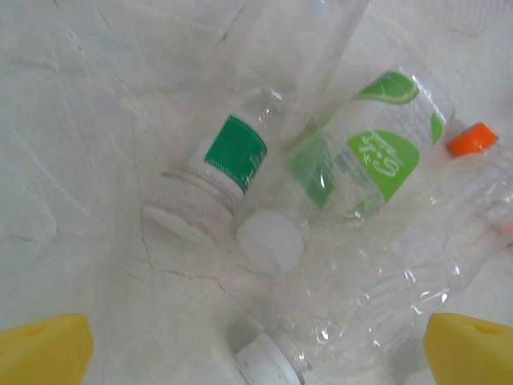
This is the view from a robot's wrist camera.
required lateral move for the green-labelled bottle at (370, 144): Right
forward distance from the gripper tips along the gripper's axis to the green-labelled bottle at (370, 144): 0.103 metres
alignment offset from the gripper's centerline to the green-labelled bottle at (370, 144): 0.060 metres right; 0.024 metres up
